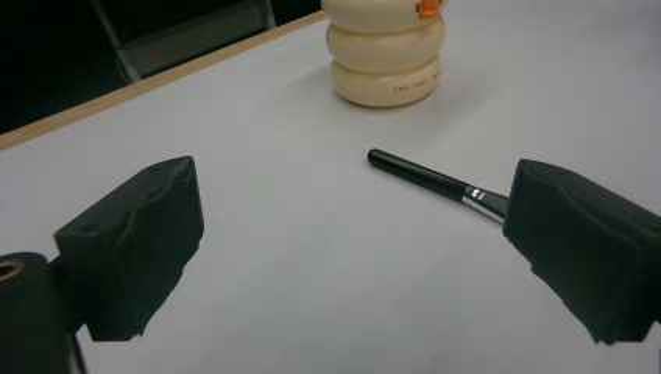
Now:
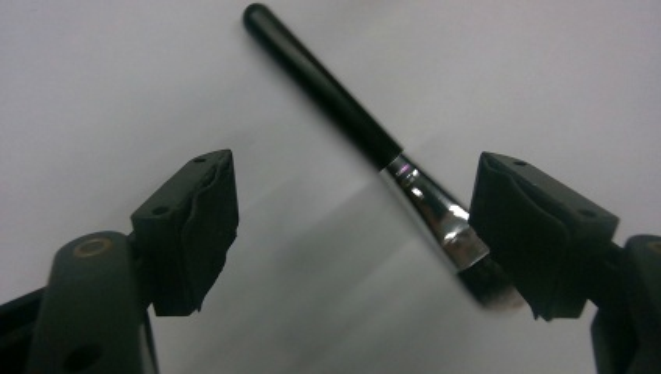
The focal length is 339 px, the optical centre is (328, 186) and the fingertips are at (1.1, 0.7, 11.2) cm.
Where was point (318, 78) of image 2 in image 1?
[416, 169]
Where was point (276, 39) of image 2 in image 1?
[388, 159]
